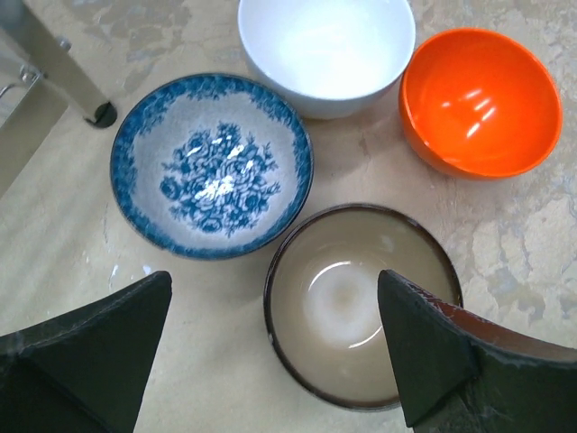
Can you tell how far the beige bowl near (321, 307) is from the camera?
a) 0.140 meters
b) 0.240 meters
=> b
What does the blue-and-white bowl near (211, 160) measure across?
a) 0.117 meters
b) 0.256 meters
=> a
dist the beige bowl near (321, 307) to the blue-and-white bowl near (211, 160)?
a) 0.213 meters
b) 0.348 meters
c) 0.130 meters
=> c
